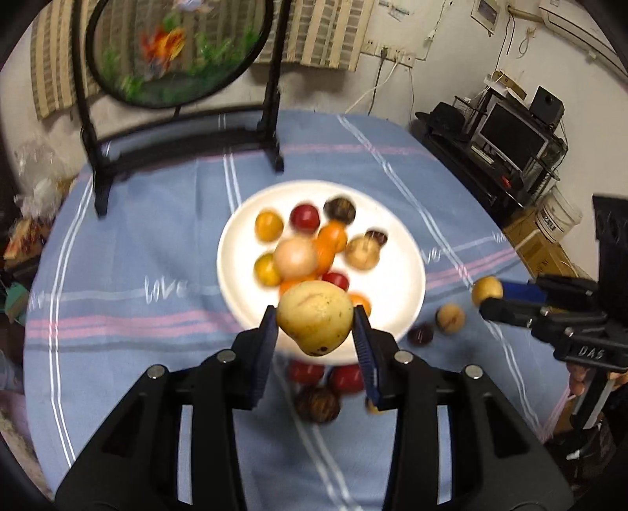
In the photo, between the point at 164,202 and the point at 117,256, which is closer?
the point at 117,256

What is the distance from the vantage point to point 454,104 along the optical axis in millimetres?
1086

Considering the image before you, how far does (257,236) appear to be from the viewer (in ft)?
0.96

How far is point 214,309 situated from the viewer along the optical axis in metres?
0.24

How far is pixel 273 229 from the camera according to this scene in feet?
0.95

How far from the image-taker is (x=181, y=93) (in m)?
0.28

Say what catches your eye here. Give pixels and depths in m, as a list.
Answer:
- yellow pear-shaped fruit (314, 319): 0.101 m
- blue striped tablecloth (137, 243): 0.267 m
- white plate (400, 252): 0.322 m

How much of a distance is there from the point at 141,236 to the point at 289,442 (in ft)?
1.03

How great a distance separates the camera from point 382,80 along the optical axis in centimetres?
96.6

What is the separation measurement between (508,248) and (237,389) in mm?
563

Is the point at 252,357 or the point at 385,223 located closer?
the point at 252,357

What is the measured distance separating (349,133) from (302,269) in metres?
0.43

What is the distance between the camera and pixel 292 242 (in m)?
0.23

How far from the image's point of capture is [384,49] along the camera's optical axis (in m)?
0.83

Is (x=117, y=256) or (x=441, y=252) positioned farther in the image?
(x=441, y=252)

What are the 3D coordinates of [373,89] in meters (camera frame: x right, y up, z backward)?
(0.300, 0.795, -0.987)

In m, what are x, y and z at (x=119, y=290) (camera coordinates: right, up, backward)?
(-0.240, -0.051, -0.224)

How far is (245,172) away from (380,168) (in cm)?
26.6
